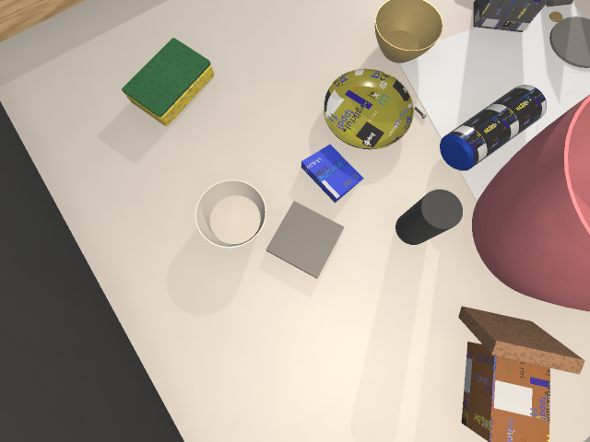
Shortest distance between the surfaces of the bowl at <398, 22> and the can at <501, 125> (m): 0.109
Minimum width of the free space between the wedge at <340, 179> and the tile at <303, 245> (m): 0.026
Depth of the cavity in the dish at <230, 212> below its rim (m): 0.030
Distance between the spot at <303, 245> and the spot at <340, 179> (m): 0.101
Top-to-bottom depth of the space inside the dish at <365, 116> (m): 0.017
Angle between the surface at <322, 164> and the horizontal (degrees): 20
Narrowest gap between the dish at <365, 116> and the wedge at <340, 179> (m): 0.015
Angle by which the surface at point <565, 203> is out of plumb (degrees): 0
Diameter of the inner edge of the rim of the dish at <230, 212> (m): 0.082
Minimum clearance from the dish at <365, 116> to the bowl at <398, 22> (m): 0.026
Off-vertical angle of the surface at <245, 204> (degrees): 90
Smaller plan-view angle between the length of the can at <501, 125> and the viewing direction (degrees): 54
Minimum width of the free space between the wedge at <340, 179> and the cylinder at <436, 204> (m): 0.069
